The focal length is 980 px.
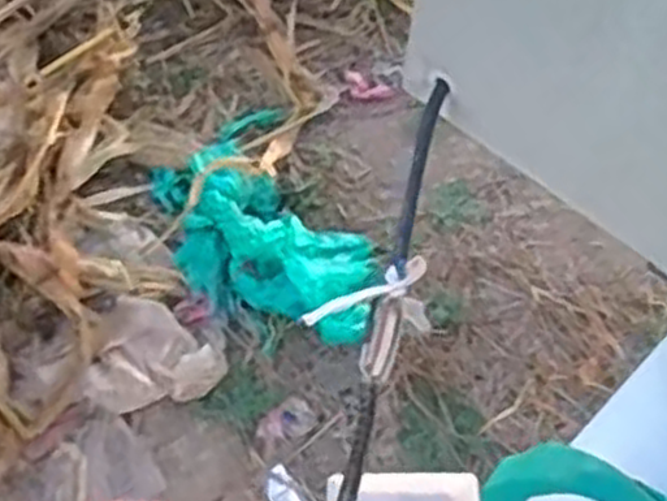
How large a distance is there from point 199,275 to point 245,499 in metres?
0.288

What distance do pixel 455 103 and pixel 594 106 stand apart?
0.092 metres

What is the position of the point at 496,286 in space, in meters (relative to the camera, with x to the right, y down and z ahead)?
(0.209, 0.047, 1.247)

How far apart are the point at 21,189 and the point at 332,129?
0.430 metres

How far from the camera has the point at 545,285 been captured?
124.5 cm

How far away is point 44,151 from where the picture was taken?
4.304ft

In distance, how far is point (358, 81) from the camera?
1.443 metres

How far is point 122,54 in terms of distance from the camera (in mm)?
1397

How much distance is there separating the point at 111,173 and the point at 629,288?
714 mm

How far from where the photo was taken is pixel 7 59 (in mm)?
1397

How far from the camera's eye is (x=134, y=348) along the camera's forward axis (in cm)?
125.6

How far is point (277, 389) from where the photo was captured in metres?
1.221

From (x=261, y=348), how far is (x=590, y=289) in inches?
16.77

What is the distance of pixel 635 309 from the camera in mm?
1218

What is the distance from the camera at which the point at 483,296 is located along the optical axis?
123.9cm

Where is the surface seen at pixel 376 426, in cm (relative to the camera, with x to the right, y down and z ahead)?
(5.4, 21.9, 121.2)

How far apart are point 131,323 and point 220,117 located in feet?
1.133

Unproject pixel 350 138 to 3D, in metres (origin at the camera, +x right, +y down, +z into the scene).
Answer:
(0.024, -0.159, 1.399)

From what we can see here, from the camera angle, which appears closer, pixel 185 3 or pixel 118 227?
pixel 118 227

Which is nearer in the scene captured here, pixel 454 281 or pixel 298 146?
pixel 454 281
